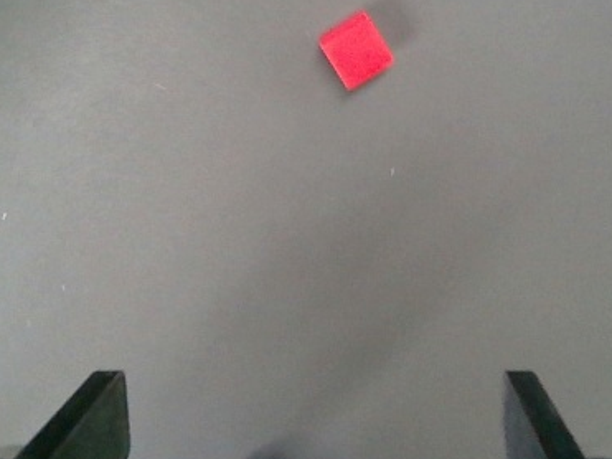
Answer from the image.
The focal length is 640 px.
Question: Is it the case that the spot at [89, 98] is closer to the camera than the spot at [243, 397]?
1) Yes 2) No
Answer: 1

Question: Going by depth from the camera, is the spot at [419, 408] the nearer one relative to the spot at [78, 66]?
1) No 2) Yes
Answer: 1

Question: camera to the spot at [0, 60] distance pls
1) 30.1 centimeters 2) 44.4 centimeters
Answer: 2

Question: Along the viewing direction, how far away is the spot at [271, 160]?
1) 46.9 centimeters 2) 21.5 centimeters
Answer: 1

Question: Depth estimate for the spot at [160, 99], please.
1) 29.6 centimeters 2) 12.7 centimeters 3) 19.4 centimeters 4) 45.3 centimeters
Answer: 4

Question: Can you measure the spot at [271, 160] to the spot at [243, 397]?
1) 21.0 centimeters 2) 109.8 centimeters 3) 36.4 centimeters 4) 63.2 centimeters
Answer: 1

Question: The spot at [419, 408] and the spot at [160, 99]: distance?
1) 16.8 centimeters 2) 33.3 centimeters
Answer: 2

